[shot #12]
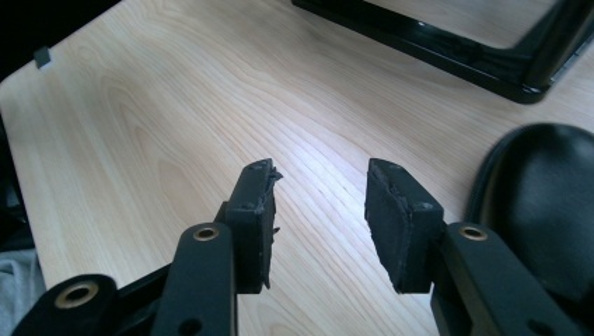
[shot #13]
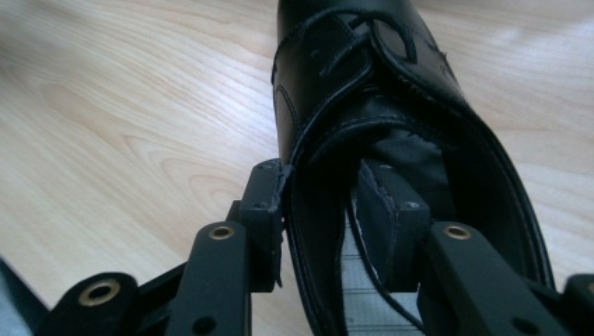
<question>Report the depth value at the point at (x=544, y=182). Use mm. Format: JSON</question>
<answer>{"estimate_mm": 169}</answer>
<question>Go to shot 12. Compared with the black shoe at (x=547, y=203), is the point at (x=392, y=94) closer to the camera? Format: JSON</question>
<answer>{"estimate": false}</answer>
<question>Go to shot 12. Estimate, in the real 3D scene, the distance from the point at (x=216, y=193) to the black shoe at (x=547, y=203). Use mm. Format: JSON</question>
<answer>{"estimate_mm": 209}</answer>
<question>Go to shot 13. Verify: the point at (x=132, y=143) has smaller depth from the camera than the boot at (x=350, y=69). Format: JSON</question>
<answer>{"estimate": false}</answer>
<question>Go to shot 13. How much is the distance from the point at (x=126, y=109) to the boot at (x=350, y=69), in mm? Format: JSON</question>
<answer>{"estimate_mm": 229}</answer>
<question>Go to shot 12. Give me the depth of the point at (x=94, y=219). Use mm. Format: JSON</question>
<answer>{"estimate_mm": 262}</answer>
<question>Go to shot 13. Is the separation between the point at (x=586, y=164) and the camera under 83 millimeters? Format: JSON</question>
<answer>{"estimate": false}</answer>
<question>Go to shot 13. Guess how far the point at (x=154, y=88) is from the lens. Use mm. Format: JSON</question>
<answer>{"estimate_mm": 258}</answer>
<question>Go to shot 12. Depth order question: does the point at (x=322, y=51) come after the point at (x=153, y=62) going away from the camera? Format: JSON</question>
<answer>{"estimate": false}</answer>
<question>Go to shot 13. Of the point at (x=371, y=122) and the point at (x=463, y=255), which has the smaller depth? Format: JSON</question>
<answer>{"estimate": "point at (x=463, y=255)"}</answer>
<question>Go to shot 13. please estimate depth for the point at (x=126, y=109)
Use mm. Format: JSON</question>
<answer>{"estimate_mm": 257}</answer>
